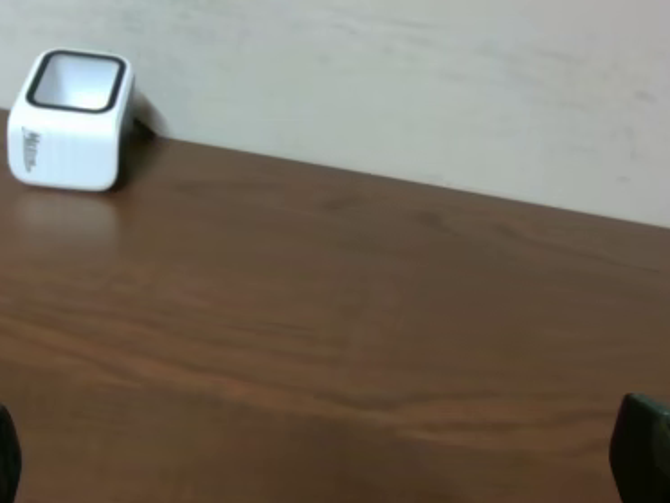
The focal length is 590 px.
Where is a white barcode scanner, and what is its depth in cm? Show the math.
Location: (71, 116)
Endpoints: (11, 112), (129, 126)
Apparent size = √((129 − 11)² + (126 − 112)²) = 119 px
Physical size ≈ 9.0 cm
Depth = focal length × physical size / apparent size = 590 × 9.0 / 119 = 44.6 cm
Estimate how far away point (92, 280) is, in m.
0.391
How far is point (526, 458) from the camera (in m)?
0.314
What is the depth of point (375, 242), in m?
0.489
